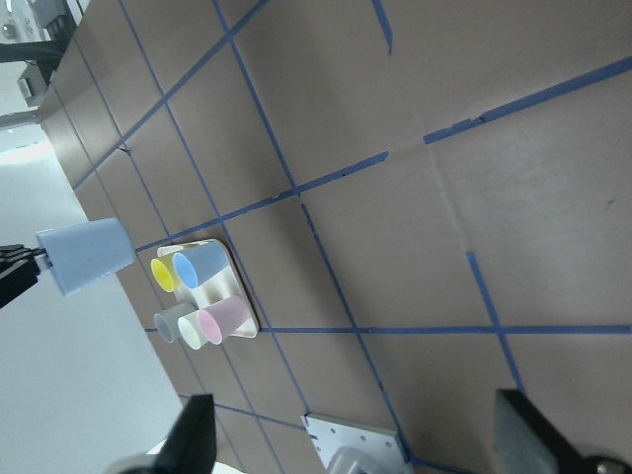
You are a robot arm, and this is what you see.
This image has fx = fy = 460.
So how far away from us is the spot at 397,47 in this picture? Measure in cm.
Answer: 48.6 cm
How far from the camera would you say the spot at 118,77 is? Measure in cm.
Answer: 91.0 cm
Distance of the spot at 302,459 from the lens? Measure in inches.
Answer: 40.9 in
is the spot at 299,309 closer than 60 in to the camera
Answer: yep
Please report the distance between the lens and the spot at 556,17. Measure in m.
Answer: 0.379 m
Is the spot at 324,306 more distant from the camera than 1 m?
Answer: nope
